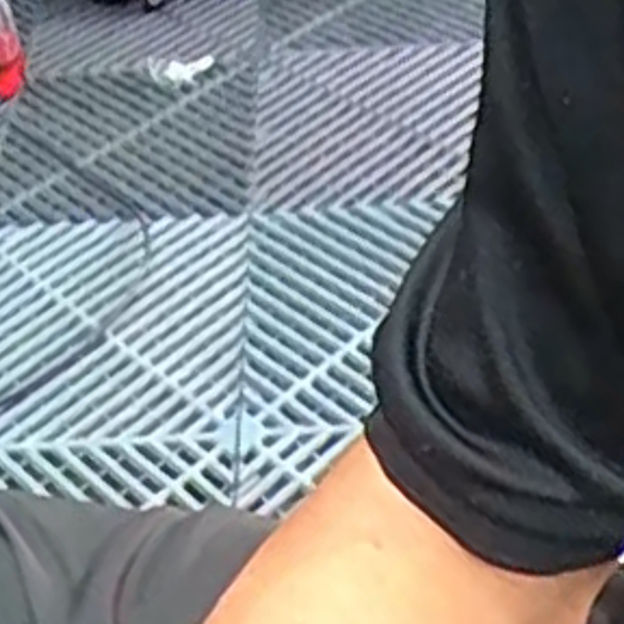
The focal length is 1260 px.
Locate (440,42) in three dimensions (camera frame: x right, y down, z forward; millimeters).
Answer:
(103, -215, 994)

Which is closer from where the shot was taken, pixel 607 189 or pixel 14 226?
pixel 607 189

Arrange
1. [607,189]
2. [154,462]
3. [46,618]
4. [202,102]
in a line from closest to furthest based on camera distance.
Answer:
[607,189]
[46,618]
[154,462]
[202,102]

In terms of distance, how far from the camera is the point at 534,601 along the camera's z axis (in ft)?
1.171

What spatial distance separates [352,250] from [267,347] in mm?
101

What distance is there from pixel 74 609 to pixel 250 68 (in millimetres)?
614

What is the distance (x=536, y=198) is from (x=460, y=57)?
2.278 feet

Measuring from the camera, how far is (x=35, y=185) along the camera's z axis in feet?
2.926

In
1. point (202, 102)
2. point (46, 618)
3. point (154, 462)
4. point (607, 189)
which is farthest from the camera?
point (202, 102)

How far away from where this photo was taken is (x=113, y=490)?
2.286 feet

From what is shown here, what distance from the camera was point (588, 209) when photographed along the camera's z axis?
295 millimetres

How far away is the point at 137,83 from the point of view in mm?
980

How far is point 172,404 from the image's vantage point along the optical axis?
2.422ft

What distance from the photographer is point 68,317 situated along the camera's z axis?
2.593 feet

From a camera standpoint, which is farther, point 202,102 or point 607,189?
point 202,102

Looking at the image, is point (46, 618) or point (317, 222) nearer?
point (46, 618)

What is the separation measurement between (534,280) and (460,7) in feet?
2.514

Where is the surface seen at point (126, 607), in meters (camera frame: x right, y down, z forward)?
(-0.065, 0.103, 0.448)

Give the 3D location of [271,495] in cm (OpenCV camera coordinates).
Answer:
(-2.2, 9.8, 68.8)

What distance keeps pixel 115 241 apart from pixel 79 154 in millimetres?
106

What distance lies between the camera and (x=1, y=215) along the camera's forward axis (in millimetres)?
868

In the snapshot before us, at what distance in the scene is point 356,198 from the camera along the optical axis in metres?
0.858

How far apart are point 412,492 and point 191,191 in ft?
1.796
